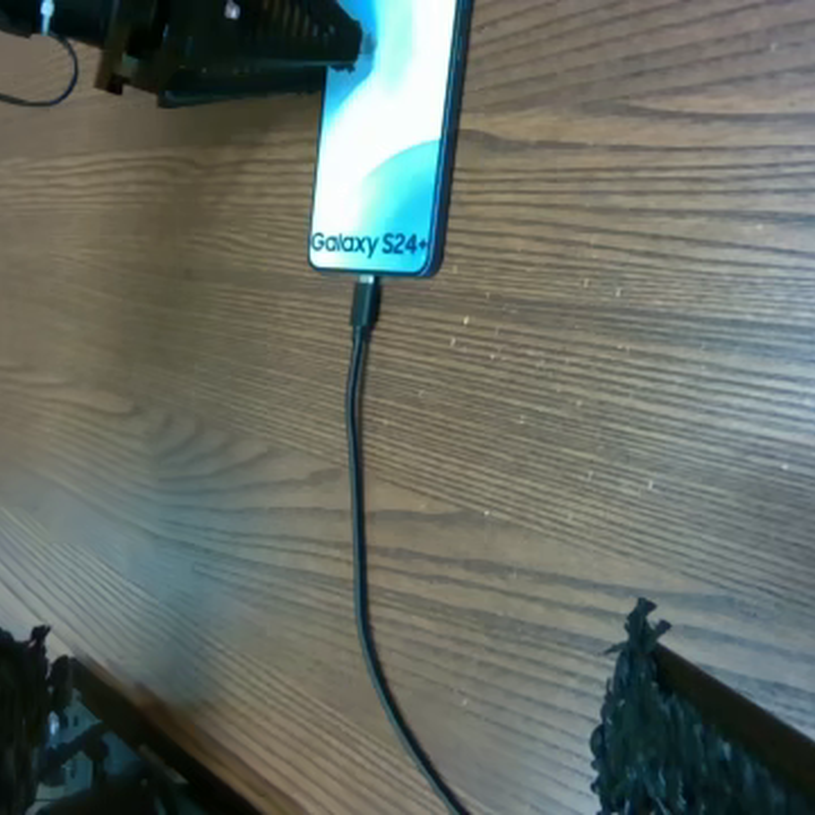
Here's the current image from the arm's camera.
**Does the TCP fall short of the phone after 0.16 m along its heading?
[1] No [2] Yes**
[2]

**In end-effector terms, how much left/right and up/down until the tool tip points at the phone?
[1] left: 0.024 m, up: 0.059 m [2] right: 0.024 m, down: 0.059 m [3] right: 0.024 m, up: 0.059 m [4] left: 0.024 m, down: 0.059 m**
[3]

